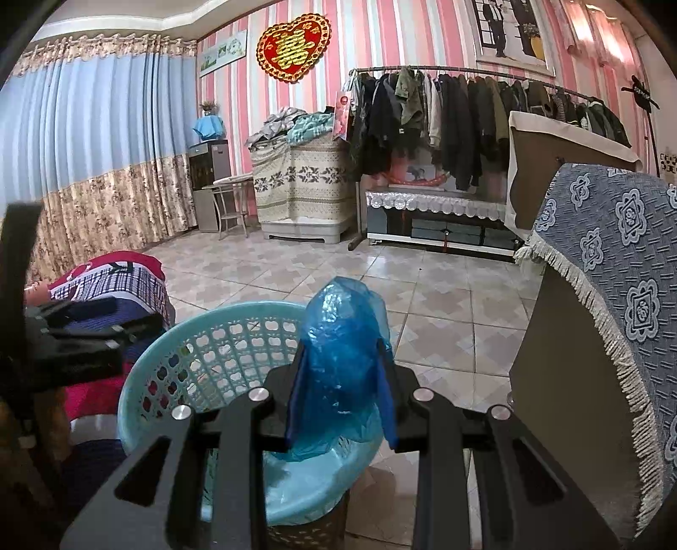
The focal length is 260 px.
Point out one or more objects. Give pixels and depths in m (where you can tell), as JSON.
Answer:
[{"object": "blue-grey patterned cloth", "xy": [614, 275]}, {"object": "clothes rack", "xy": [451, 68], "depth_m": 1.264}, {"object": "crumpled blue plastic bag", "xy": [339, 313], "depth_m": 0.115}]

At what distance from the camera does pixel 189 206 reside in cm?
263.1

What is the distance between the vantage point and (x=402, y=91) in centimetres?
122.1

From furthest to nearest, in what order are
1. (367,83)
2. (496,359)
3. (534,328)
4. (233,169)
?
1. (233,169)
2. (367,83)
3. (496,359)
4. (534,328)

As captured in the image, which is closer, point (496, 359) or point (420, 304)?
point (496, 359)

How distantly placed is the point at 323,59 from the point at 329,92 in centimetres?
36.4

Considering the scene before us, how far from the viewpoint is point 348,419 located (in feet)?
0.338

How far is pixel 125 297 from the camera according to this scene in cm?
32.7

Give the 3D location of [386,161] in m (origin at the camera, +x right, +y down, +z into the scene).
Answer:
(0.354, -0.882, 1.829)

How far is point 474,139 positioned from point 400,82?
22.44 inches

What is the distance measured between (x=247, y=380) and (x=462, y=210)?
5.509 feet

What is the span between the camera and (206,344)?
286 millimetres

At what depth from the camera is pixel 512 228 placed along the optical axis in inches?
50.63

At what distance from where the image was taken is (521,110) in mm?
1056

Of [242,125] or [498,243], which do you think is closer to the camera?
[498,243]

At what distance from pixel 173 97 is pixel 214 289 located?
8.258 feet

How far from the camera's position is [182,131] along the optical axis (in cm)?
227.9

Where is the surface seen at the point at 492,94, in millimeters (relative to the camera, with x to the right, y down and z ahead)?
(939, -1124, 1095)
